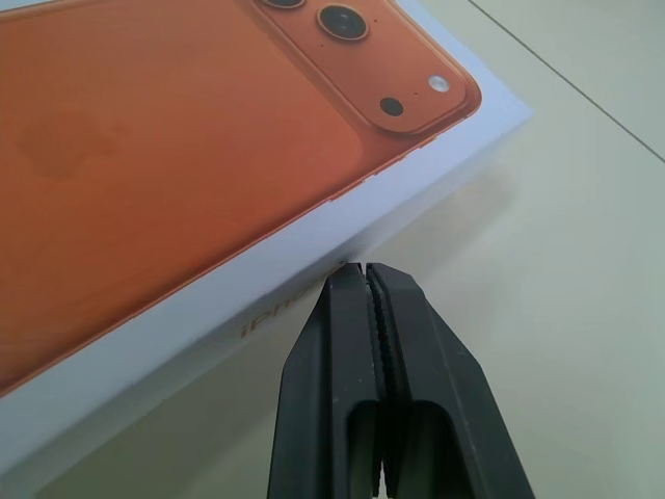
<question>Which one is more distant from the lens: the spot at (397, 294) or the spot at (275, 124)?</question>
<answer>The spot at (275, 124).</answer>
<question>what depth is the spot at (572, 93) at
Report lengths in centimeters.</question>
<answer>20.6 cm.</answer>
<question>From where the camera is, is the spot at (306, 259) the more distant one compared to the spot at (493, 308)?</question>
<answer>No.</answer>
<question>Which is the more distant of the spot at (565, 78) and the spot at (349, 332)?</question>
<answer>The spot at (565, 78).</answer>
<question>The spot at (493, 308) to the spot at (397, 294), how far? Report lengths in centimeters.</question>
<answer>7.3 cm.</answer>
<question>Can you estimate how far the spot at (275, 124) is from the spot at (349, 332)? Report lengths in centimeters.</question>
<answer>5.6 cm.</answer>
